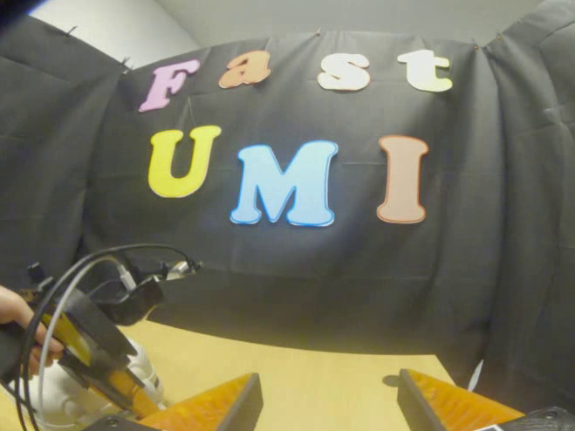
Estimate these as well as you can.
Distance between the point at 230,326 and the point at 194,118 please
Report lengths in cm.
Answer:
87.1
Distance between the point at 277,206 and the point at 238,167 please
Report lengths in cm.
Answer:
20.9
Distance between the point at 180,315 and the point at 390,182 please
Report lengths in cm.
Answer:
86.5
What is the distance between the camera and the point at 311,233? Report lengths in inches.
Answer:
32.2
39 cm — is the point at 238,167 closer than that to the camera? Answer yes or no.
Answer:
No
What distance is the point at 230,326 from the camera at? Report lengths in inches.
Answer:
33.1
